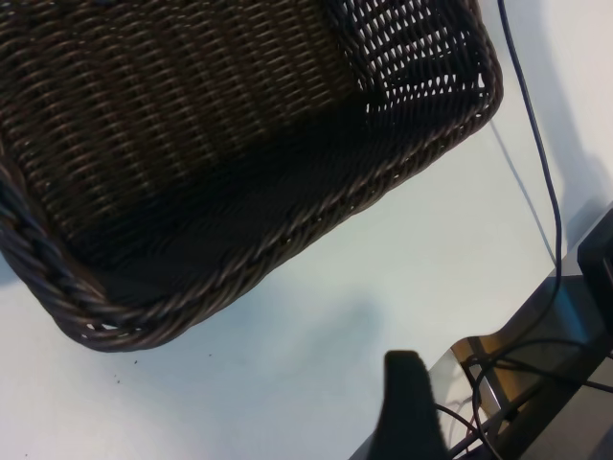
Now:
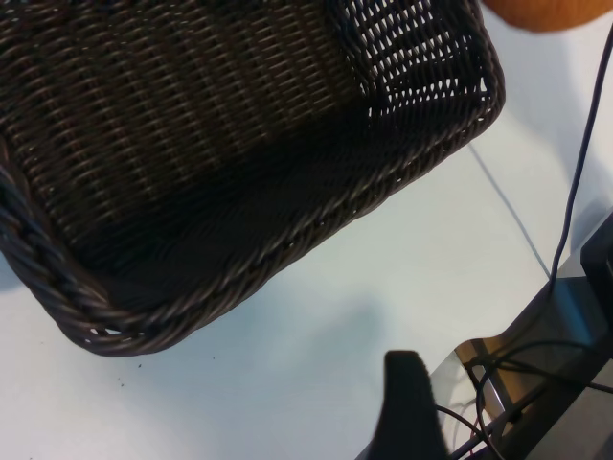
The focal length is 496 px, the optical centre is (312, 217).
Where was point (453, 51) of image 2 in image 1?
[451, 47]
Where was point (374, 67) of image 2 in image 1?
[371, 63]
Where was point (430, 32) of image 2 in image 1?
[428, 27]
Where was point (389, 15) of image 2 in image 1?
[387, 11]
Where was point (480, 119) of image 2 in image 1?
[477, 115]
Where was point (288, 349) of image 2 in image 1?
[285, 346]
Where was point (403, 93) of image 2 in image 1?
[401, 89]
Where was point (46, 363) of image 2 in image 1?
[42, 359]
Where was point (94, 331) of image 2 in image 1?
[90, 326]
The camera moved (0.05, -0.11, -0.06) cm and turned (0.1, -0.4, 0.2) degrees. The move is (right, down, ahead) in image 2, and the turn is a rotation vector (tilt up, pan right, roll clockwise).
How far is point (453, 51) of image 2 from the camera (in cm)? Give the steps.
In image 1: (451, 47)
Lens distortion: small
With the camera's turn undone = (451, 47) rotated by (-0.1, 0.4, -0.2) degrees = (454, 47)
Shift in y = 47 − 51 = -4 px, too small to triangulate
Depth by eye ≈ 20.5 cm
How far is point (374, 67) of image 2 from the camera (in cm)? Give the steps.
In image 1: (371, 63)
Lens distortion: small
With the camera's turn undone = (371, 63) rotated by (-0.1, 0.4, -0.2) degrees = (374, 64)
Shift in y = 64 − 67 = -3 px, too small to triangulate
Depth by eye ≈ 23.8 cm
